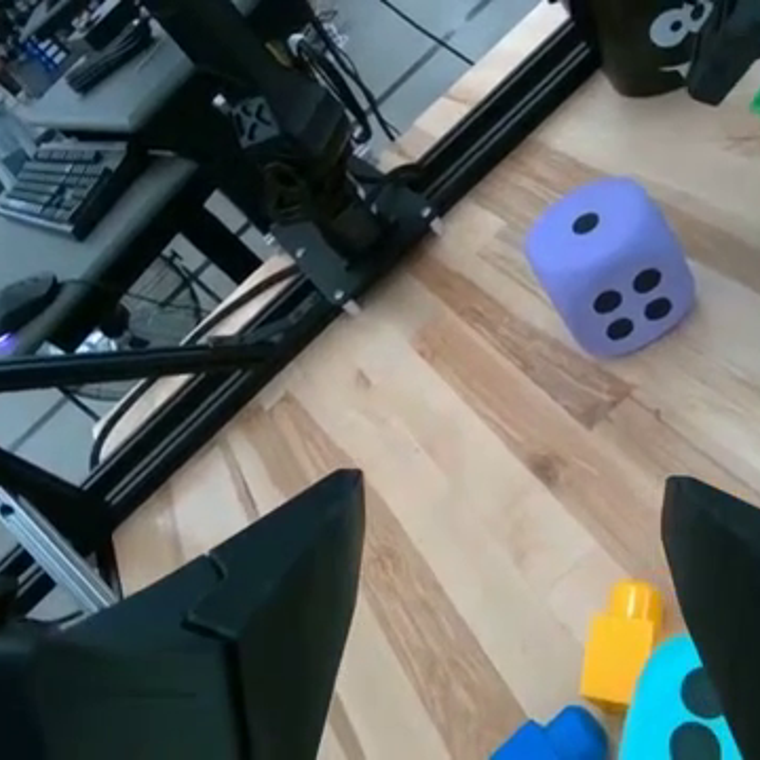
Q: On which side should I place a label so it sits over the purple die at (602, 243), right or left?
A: right
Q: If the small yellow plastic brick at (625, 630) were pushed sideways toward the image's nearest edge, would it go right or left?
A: right
